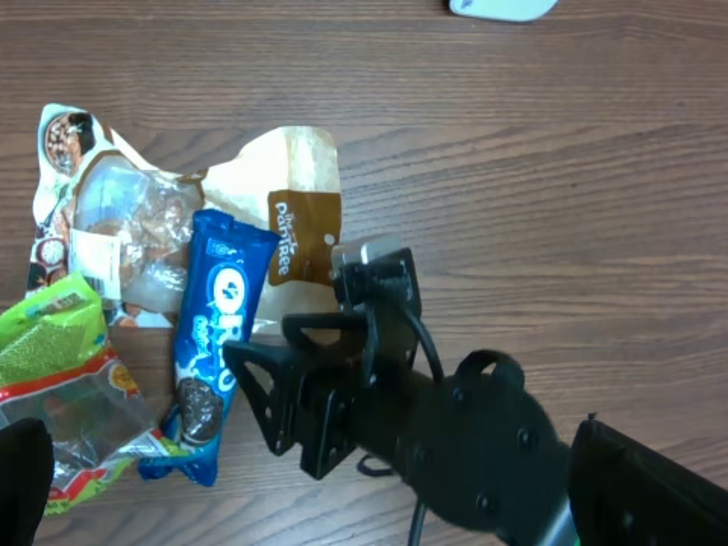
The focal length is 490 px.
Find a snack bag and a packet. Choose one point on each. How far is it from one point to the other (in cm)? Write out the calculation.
Snack bag: at (37, 369), depth ≈ 31.0 cm
Packet: at (232, 247), depth ≈ 32.8 cm
Offset in the image plane ≈ 14.4 cm
Depth offset = 32.8 - 31.0 = 1.8 cm
Distance = sqrt(offset in the image plane^2 + depth offset^2) = sqrt(14.4^2 + 1.8^2) = 14.5 cm
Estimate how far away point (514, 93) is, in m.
0.43
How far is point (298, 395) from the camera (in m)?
0.27
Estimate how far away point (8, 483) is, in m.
0.07
